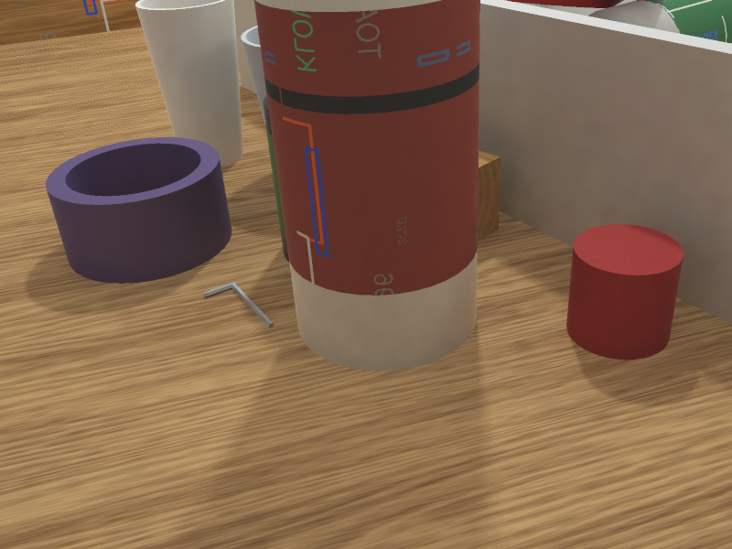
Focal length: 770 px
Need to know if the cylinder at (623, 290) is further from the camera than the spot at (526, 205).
no
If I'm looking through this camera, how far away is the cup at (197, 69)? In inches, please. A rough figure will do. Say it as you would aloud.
twenty inches
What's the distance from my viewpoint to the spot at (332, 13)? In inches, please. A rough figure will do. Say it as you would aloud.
ten inches
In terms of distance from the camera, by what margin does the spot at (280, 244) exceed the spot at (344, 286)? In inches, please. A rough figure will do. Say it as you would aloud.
five inches
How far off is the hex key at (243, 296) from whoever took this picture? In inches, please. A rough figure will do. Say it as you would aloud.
sixteen inches
